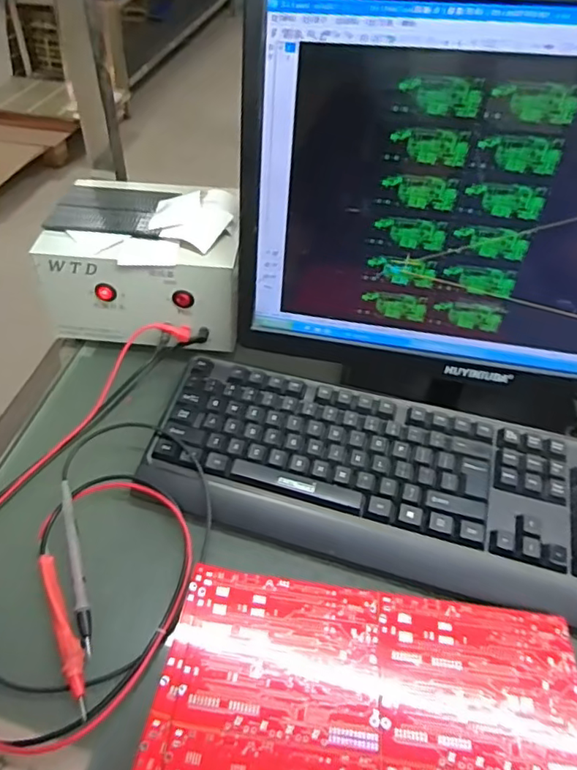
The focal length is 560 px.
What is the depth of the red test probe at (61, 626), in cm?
41.2
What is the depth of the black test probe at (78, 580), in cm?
44.2
